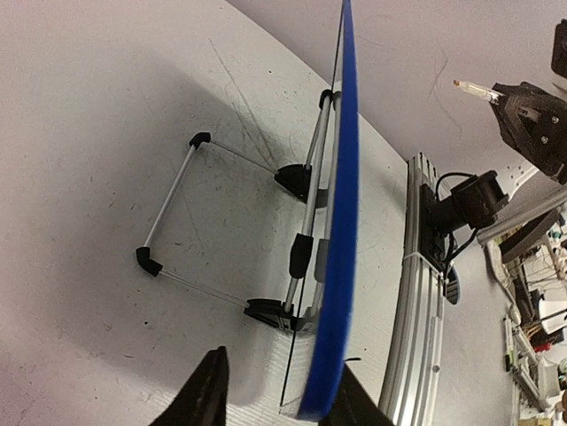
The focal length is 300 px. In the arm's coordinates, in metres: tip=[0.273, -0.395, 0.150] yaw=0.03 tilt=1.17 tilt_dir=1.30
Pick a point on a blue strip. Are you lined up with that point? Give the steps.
Blue strip: at (328, 363)
Where the gripper would land, going straight down: (167, 373)
Offset right in the picture ≈ -0.021 m (measured in the arm's xy plane; from this camera angle, the point appears right of the landing spot)
Offset up in the picture ≈ -0.007 m (measured in the arm's xy plane; from this camera angle, the point appears above the landing spot)
Picture right, in the arm's axes = (cos(yaw), sin(yaw)) = (cos(0.03), sin(0.03)) = (1.000, 0.030)
Picture up, in the arm's axes = (-sin(yaw), cos(yaw)) = (-0.030, 1.000)
Move = offset right × picture right + offset up × picture up = -0.021 × (1.000, 0.030) + (-0.007) × (-0.030, 1.000) = (-0.021, -0.008) m
Goal = tip + move = (0.273, -0.395) + (-0.021, -0.008) = (0.252, -0.403) m
Distance to move = √((-0.021)² + (-0.008)²) = 0.022 m
Lined up (within 0.02 m)? 0.022 ≥ 0.02, so no
